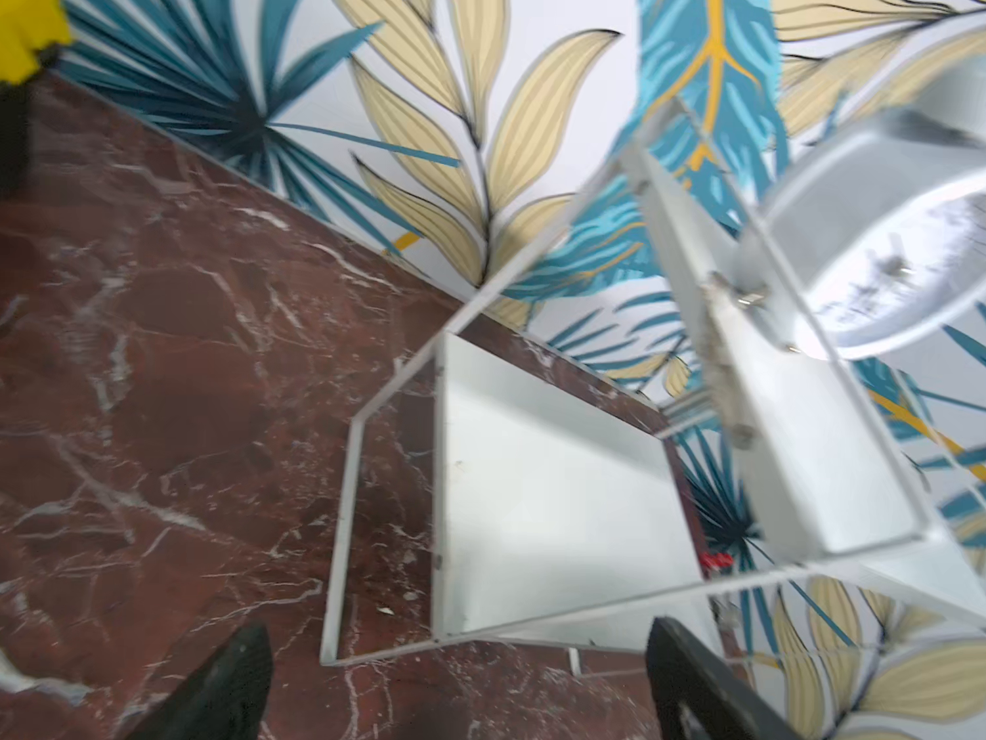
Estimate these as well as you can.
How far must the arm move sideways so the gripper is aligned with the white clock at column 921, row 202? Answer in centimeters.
15.2 cm to the right

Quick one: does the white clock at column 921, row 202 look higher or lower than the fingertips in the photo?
higher

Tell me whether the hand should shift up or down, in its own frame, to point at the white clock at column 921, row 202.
up

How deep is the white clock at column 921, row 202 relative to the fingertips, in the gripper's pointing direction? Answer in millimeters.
92 mm

